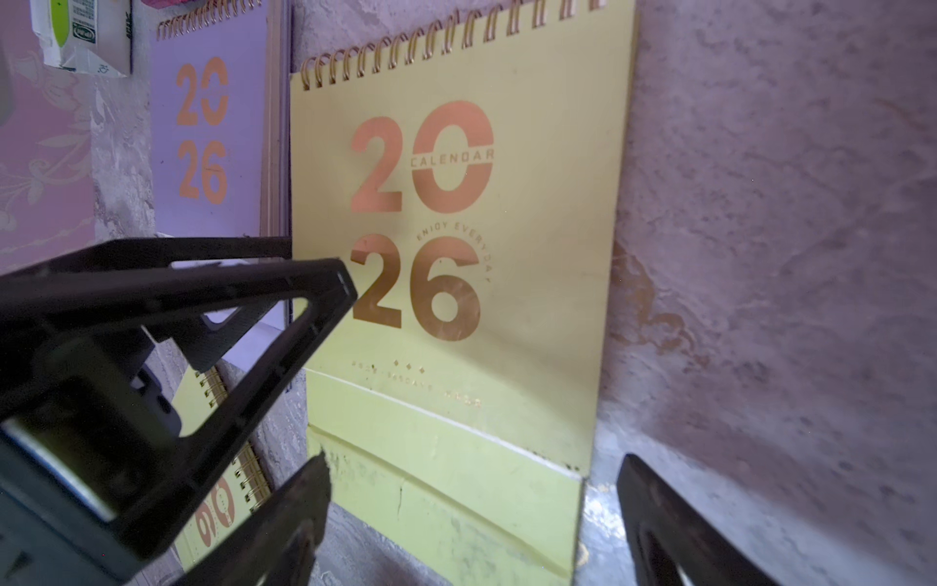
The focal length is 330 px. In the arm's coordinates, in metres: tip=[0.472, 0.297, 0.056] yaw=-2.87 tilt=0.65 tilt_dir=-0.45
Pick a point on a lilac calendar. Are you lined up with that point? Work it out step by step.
Lilac calendar: at (208, 132)
Spot straight below the gripper: (503, 440)
Offset right in the image ≈ -0.203 m
Offset up in the image ≈ 0.135 m
Image right, in the arm's axes = (cos(yaw), sin(yaw)) = (cos(-2.87), sin(-2.87)) = (-0.963, -0.268)
Image up, in the arm's axes = (-sin(yaw), cos(yaw)) = (0.268, -0.963)
Move = offset right · image right + offset up · image up = -0.203 · (-0.963, -0.268) + 0.135 · (0.268, -0.963) = (0.232, -0.076) m
New position = tip + move = (0.472, 0.297) + (0.232, -0.076) = (0.704, 0.221) m
Distance to move = √(0.232² + (-0.076)²) = 0.244 m
Lined up (within 0.02 m)? 0.244 ≥ 0.02, so no
